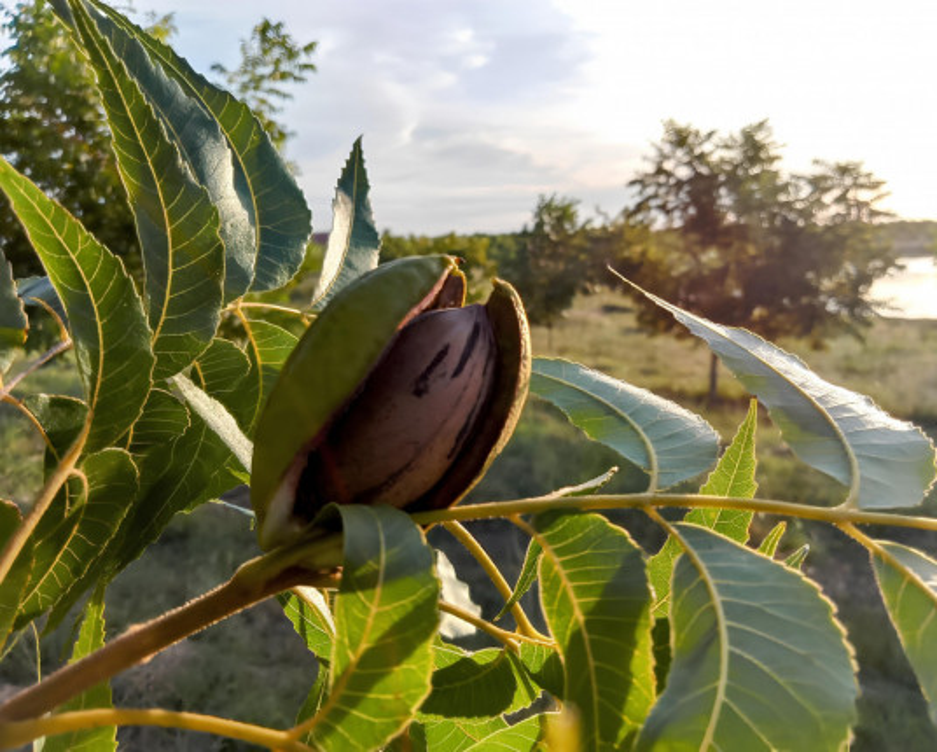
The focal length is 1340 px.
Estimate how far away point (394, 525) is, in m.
0.178
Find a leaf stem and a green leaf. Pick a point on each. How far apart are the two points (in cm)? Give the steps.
Leaf stem: pixel (492, 576), depth ≈ 22.7 cm
Green leaf: pixel (825, 418), depth ≈ 21.4 cm
Offset across the image ≈ 6.0 cm
Depth offset = 22.7 − 21.4 = 1.3 cm
Straight-line distance = √(offset across the image² + depth offset²) = √(6.0² + 1.3²) = 6.1 cm
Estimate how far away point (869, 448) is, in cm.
21.2
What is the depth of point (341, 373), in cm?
18.3
